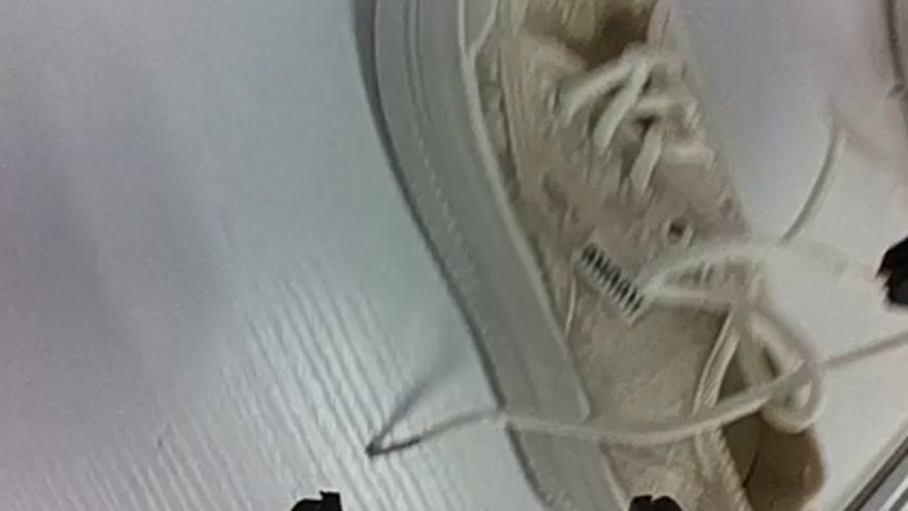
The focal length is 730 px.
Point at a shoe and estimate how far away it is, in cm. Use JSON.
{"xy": [567, 180], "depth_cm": 19.6}
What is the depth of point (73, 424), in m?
0.173
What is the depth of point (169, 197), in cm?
19.3
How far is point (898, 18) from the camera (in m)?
0.372
